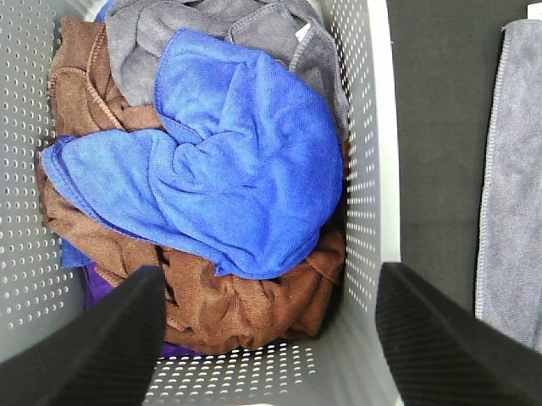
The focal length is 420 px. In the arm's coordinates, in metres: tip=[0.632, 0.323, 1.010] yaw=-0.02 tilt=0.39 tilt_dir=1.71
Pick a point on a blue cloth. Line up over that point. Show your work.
Blue cloth: at (235, 188)
Going straight down, the gripper lands at: (280, 229)
Offset right in the picture ≈ -0.037 m
Offset up in the picture ≈ 0.033 m
Picture right, in the arm's axes = (cos(yaw), sin(yaw)) = (cos(-0.02), sin(-0.02)) = (1.000, -0.020)
Picture up, in the arm's axes = (-sin(yaw), cos(yaw)) = (0.020, 1.000)
Move = offset right × picture right + offset up × picture up = -0.037 × (1.000, -0.020) + 0.033 × (0.020, 1.000) = (-0.036, 0.034) m
New position = tip + move = (0.632, 0.323) + (-0.036, 0.034) = (0.596, 0.357) m
Length of the move = √((-0.036)² + 0.034²) = 0.050 m
Lined up to begin with (within 0.02 m)? 0.050 ≥ 0.02, so no
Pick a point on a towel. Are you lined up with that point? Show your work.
Towel: at (141, 25)
Going straight down, the gripper lands at: (280, 229)
Offset right in the picture ≈ -0.111 m
Offset up in the picture ≈ 0.160 m
Picture right, in the arm's axes = (cos(yaw), sin(yaw)) = (cos(-0.02), sin(-0.02)) = (1.000, -0.020)
Picture up, in the arm's axes = (-sin(yaw), cos(yaw)) = (0.020, 1.000)
Move = offset right × picture right + offset up × picture up = -0.111 × (1.000, -0.020) + 0.160 × (0.020, 1.000) = (-0.108, 0.162) m
New position = tip + move = (0.632, 0.323) + (-0.108, 0.162) = (0.524, 0.485) m
Length of the move = √((-0.108)² + 0.162²) = 0.195 m
Lined up (within 0.02 m)? 0.195 ≥ 0.02, so no
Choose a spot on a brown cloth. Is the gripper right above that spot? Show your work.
Brown cloth: at (217, 315)
Going straight down, the gripper lands at: (280, 229)
Offset right in the picture ≈ -0.049 m
Offset up in the picture ≈ -0.066 m
Picture right, in the arm's axes = (cos(yaw), sin(yaw)) = (cos(-0.02), sin(-0.02)) = (1.000, -0.020)
Picture up, in the arm's axes = (-sin(yaw), cos(yaw)) = (0.020, 1.000)
Move = offset right × picture right + offset up × picture up = -0.049 × (1.000, -0.020) + (-0.066) × (0.020, 1.000) = (-0.050, -0.065) m
New position = tip + move = (0.632, 0.323) + (-0.050, -0.065) = (0.582, 0.258) m
Length of the move = √((-0.050)² + (-0.065)²) = 0.082 m
Lined up (within 0.02 m)? 0.082 ≥ 0.02, so no
